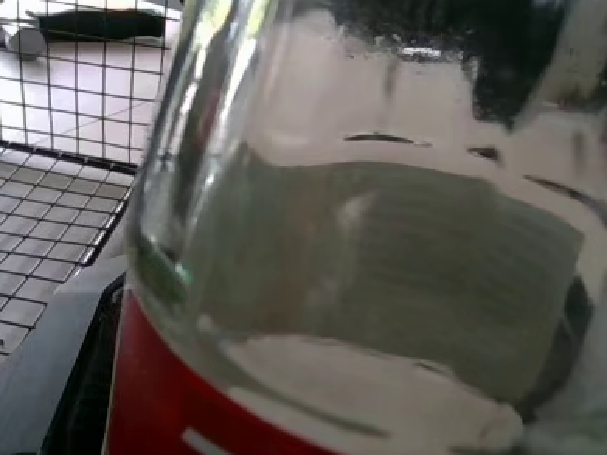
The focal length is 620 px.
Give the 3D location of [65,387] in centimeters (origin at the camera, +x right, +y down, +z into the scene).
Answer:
(-2.4, 1.7, 6.2)

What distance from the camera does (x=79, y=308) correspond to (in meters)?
0.07

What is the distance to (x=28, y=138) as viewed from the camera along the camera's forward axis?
0.979 ft

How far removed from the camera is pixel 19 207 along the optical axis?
0.25 metres

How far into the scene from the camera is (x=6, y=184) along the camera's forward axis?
0.26 m

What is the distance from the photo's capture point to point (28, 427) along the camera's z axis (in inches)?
2.31

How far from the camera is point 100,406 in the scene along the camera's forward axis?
6.5cm

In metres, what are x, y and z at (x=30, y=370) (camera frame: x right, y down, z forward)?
(-0.029, 0.015, 0.065)

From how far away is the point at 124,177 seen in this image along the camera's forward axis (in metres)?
0.29

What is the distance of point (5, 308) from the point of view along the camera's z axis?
191 mm

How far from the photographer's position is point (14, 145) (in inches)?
11.40

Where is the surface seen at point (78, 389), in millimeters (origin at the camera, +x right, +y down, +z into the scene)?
(-24, 17, 63)
